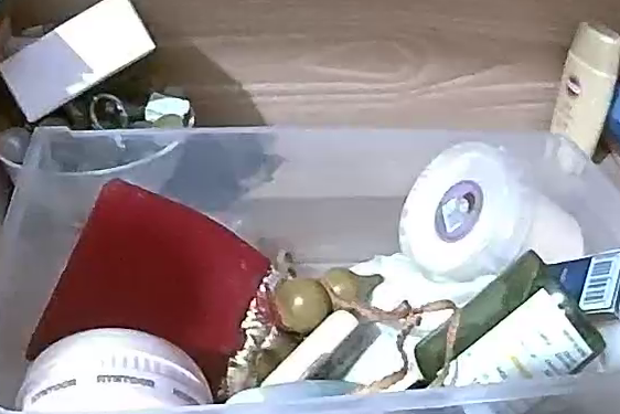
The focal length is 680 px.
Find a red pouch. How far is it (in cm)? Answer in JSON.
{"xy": [152, 268], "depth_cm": 24.3}
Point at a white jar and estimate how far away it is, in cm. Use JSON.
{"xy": [114, 401], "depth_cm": 17.2}
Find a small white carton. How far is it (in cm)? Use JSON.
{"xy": [75, 53], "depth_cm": 30.2}
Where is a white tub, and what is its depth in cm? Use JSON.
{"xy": [461, 213], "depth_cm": 27.6}
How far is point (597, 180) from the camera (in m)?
0.277
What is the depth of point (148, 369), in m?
0.183
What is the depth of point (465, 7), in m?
0.391
